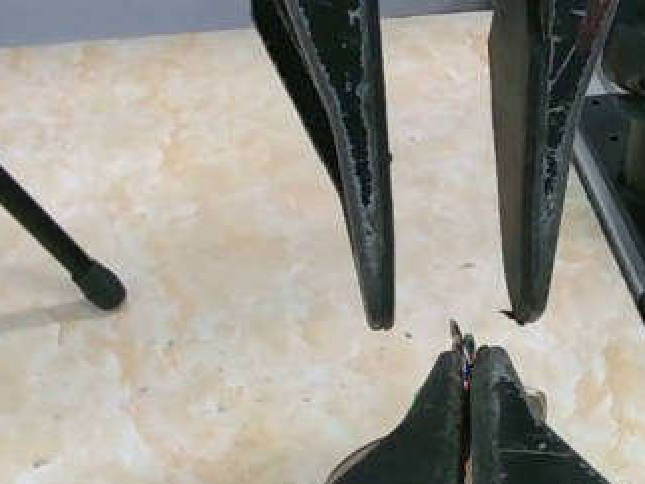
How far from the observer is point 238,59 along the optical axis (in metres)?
0.665

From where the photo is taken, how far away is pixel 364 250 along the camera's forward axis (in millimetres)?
153

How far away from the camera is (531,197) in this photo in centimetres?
14.8

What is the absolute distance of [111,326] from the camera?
480mm

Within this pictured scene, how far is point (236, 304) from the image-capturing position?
1.584 feet

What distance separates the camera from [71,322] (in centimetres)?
48.6

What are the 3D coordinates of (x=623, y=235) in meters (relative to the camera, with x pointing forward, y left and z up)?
(0.488, -0.176, 0.004)

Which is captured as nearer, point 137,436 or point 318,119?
point 318,119

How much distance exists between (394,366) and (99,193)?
0.229m

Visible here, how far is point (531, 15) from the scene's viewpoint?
14.0 cm

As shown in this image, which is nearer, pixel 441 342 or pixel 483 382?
pixel 483 382

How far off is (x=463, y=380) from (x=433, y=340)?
0.325 meters

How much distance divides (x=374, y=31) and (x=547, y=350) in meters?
0.329

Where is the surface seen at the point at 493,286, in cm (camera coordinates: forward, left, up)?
(47.4, -9.5, -2.4)

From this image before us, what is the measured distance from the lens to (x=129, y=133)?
60.6cm

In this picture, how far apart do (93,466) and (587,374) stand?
9.43 inches

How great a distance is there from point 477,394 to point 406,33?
586 mm

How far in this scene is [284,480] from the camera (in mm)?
401

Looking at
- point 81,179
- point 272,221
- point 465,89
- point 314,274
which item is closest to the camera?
point 314,274

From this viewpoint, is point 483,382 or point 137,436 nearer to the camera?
point 483,382

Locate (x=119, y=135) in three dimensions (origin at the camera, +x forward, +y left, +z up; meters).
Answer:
(0.607, 0.130, 0.070)

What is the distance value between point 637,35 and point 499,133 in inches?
11.49

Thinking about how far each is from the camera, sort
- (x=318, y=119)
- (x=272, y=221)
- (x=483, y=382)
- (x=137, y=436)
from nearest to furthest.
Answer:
(x=483, y=382) < (x=318, y=119) < (x=137, y=436) < (x=272, y=221)
